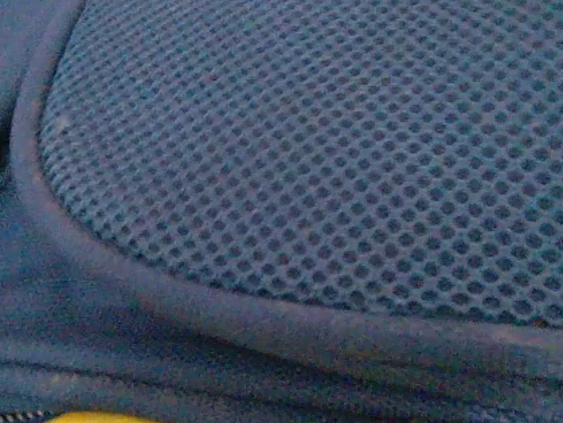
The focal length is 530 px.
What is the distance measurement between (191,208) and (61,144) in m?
0.027

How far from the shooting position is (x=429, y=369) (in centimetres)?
6.1

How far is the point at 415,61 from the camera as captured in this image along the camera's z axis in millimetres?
80

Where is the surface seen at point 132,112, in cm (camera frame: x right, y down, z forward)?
(-2.5, -1.7, 8.5)

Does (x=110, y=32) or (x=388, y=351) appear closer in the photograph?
(x=388, y=351)

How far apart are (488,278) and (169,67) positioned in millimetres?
60

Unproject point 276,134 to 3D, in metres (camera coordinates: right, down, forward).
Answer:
(-0.001, -0.011, 0.078)

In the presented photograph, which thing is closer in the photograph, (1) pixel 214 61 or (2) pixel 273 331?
(2) pixel 273 331

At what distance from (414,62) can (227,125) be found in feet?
0.097

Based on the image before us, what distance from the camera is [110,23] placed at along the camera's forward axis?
0.324 ft

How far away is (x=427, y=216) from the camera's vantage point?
67 millimetres

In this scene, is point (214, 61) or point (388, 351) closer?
point (388, 351)

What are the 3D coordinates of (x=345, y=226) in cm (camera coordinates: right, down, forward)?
(0.8, 0.2, 6.8)

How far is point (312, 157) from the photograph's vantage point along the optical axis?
7.4 cm

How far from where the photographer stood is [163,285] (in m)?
0.069

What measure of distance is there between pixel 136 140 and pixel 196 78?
0.015 meters

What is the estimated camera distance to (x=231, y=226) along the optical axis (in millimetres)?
71

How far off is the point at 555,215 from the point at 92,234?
0.061m

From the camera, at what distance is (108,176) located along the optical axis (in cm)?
7.9

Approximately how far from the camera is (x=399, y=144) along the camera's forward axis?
0.072 m

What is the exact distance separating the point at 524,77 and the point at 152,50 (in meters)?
0.061
